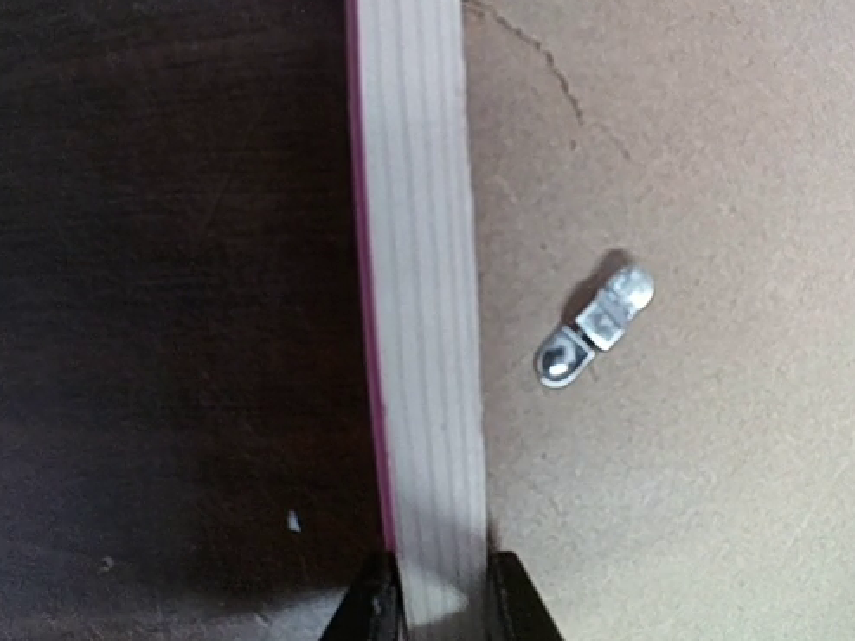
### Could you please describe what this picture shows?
A long white ribbed strip with a magenta edge runs down to dark gripper tips at the bottom, with a dark surface on the left and a tan surface holding a small silver piece on the right.

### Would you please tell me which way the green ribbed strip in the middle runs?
The ribbed strip is actually white rather than green, and it runs roughly from top to bottom of the picture.

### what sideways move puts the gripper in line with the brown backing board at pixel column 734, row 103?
2.2in right.

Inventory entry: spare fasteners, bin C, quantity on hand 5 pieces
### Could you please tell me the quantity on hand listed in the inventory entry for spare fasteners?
The inventory entry lists 5 pieces on hand.

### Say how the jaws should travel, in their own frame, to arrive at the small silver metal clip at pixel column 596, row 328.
1.0in right, 1.5in up, 0.9in forward.

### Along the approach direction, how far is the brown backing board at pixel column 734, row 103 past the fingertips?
Approximately 1.7in.

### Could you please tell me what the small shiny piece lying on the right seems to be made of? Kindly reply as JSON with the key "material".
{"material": "metal"}

